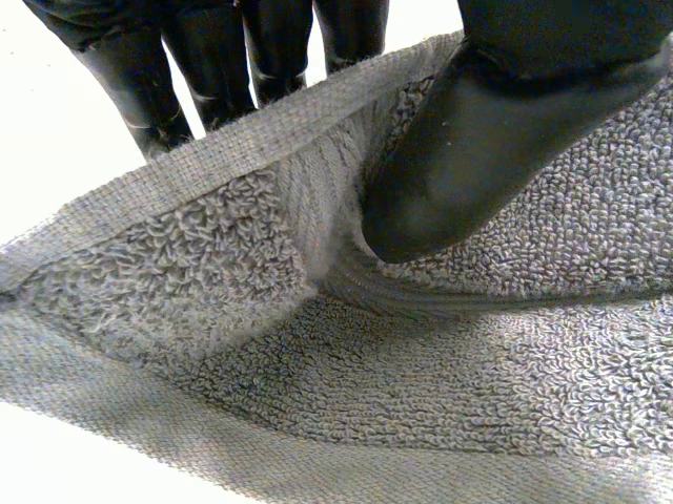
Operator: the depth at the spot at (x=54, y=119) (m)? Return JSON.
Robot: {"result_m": 0.491}
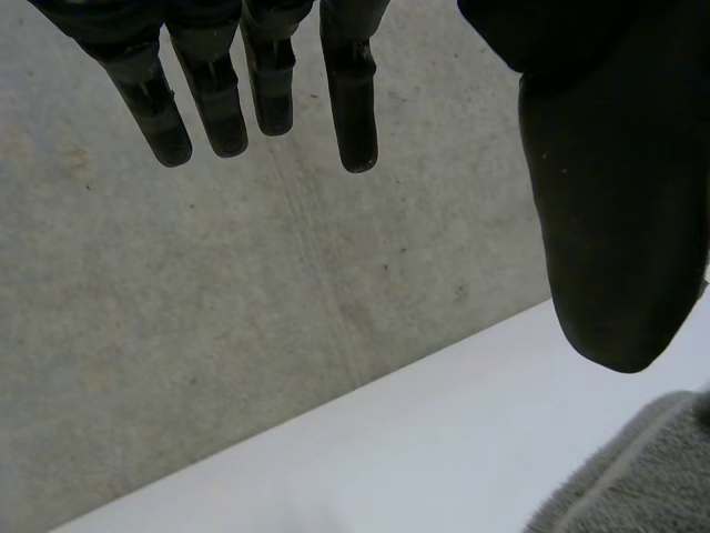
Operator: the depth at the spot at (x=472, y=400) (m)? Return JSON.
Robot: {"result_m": 0.499}
